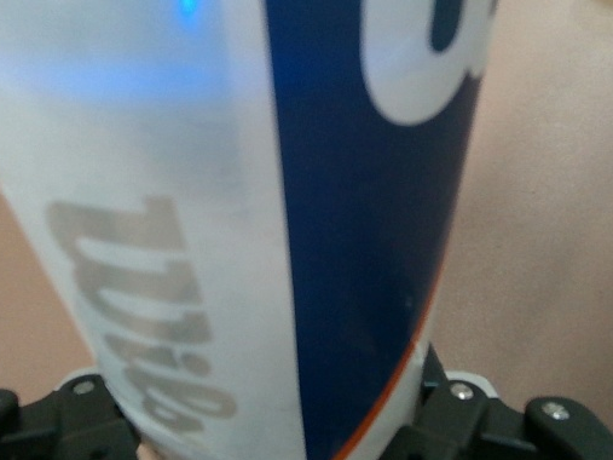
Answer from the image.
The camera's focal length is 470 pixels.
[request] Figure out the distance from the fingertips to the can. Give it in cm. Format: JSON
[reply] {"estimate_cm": 12.9}
